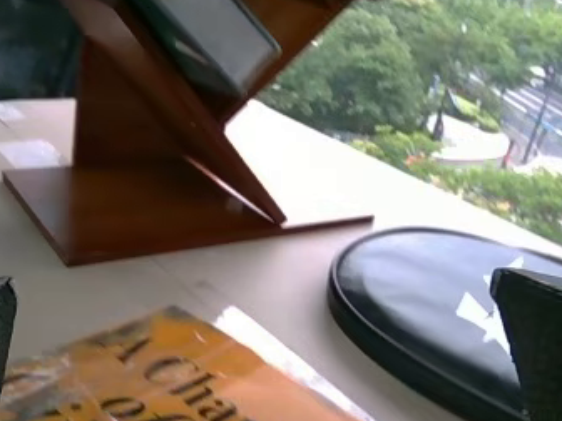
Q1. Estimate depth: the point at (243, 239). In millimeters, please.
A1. Roughly 501 mm.

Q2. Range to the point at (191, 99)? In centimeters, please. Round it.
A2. Roughly 43 cm.

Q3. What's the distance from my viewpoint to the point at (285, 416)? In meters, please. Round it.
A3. Roughly 0.26 m.

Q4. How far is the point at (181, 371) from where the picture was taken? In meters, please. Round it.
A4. Roughly 0.27 m.

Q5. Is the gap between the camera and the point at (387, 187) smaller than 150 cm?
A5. Yes.

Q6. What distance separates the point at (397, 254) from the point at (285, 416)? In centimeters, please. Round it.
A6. Roughly 26 cm.

